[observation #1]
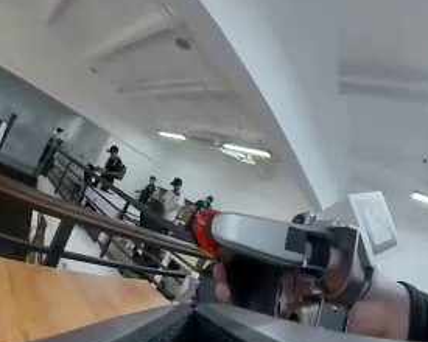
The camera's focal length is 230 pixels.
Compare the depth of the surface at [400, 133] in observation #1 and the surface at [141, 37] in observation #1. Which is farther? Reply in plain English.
The farther one is the surface at [141, 37] in observation #1.

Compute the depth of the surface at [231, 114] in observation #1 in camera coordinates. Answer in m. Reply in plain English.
Roughly 5.16 m.

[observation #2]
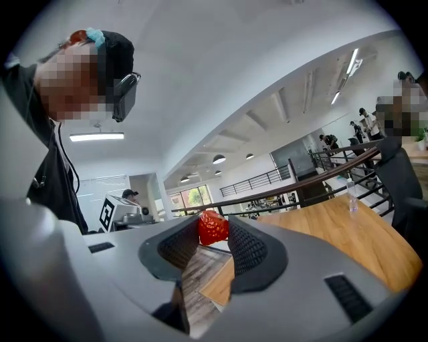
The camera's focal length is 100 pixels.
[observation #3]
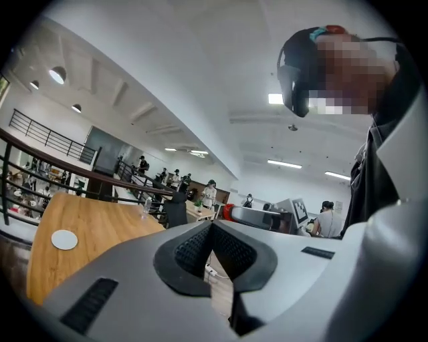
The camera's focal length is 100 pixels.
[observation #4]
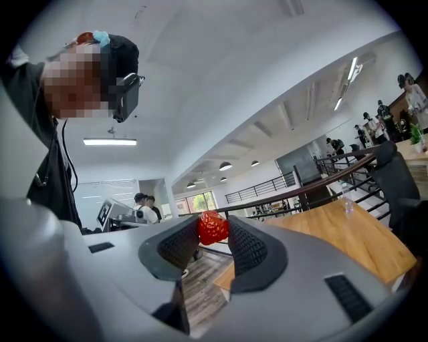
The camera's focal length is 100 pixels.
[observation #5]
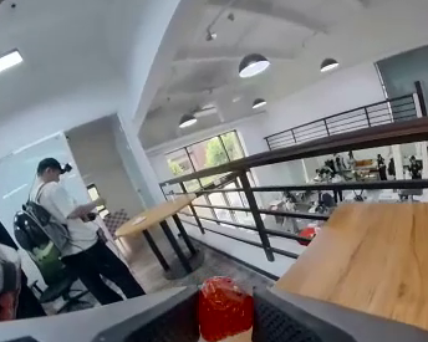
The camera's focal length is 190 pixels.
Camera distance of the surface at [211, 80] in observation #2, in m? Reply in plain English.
I'd say 1.50 m.

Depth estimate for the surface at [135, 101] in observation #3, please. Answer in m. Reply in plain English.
Looks like 3.20 m.

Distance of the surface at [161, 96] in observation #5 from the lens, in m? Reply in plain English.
Estimated at 5.53 m.

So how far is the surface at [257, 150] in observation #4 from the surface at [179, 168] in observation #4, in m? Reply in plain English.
It's about 5.69 m.

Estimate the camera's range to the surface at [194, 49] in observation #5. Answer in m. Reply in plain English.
About 3.90 m.

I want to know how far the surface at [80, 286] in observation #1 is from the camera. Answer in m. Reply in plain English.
Its depth is about 0.71 m.

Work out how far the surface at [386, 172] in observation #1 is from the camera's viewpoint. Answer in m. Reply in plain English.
Estimated at 3.76 m.

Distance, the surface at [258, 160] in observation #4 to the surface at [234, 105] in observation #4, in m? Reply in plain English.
Best guess: 5.92 m.

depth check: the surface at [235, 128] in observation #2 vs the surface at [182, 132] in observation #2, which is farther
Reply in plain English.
It's the surface at [235, 128] in observation #2.

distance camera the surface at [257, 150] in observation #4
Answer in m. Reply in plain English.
Roughly 6.65 m from the viewpoint.

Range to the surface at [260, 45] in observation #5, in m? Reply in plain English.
Maybe 4.50 m.

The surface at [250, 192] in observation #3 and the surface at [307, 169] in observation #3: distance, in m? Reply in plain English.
Roughly 2.84 m.

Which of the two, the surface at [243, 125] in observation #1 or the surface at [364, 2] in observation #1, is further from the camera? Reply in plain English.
Looks like the surface at [243, 125] in observation #1.

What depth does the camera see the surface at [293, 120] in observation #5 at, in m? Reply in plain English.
Estimated at 6.98 m.

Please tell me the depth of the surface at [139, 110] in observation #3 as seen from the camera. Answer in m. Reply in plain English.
The surface at [139, 110] in observation #3 sits about 3.78 m away.

